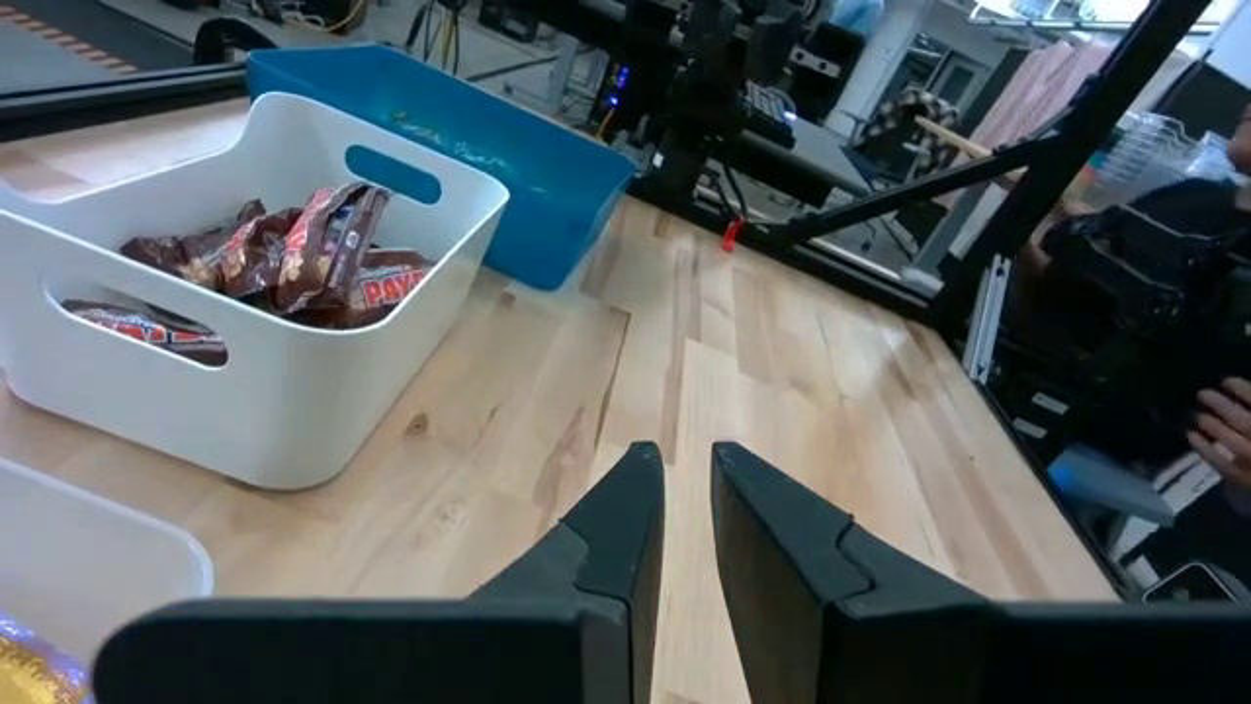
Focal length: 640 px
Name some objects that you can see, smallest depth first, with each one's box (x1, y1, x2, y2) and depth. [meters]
- white plastic basket: [0, 460, 213, 665]; 0.148 m
- white plastic basket: [0, 94, 508, 489]; 0.211 m
- brown candy bar: [61, 299, 227, 366]; 0.244 m
- brown candy bar: [274, 188, 336, 313]; 0.264 m
- brown candy bar: [221, 207, 301, 299]; 0.277 m
- brown candy bar: [121, 199, 266, 291]; 0.280 m
- brown candy bar: [309, 184, 391, 307]; 0.284 m
- brown candy bar: [291, 248, 432, 329]; 0.311 m
- blue plastic bin: [248, 45, 635, 289]; 0.582 m

